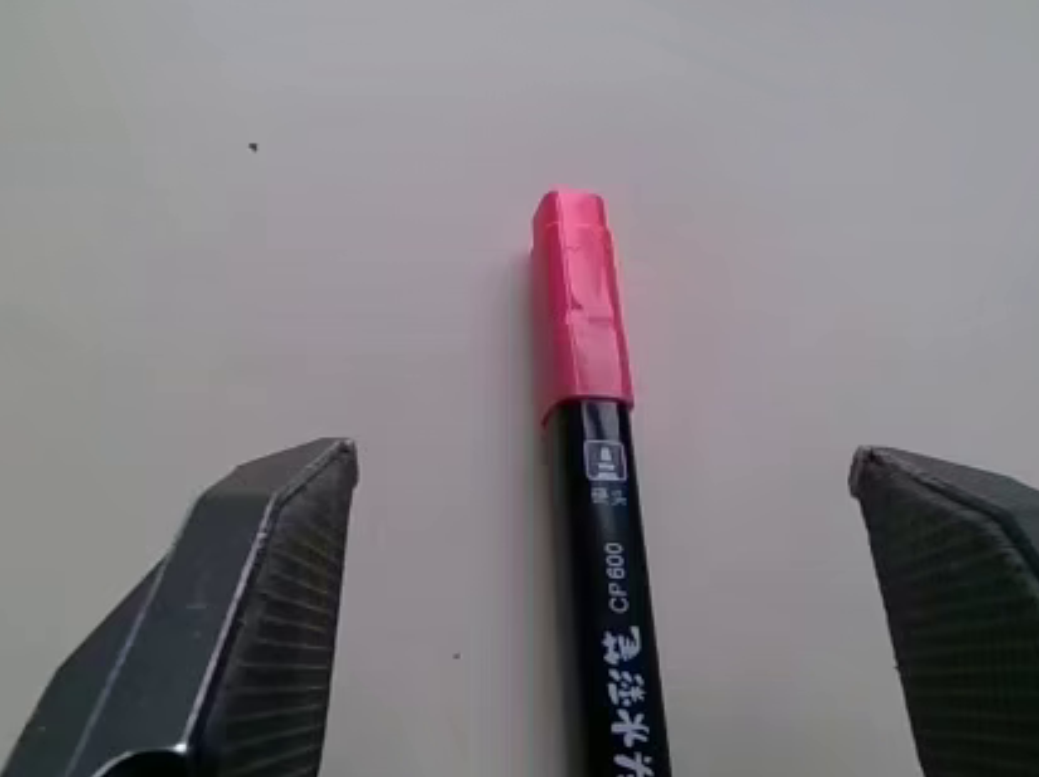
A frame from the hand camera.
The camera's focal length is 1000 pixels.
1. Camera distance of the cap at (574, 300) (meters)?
Roughly 0.142 meters.
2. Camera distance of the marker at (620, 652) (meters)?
Roughly 0.119 meters.
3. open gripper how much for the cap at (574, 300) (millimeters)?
About 13 millimeters.
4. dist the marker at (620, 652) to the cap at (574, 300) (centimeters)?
About 5.1 centimeters.
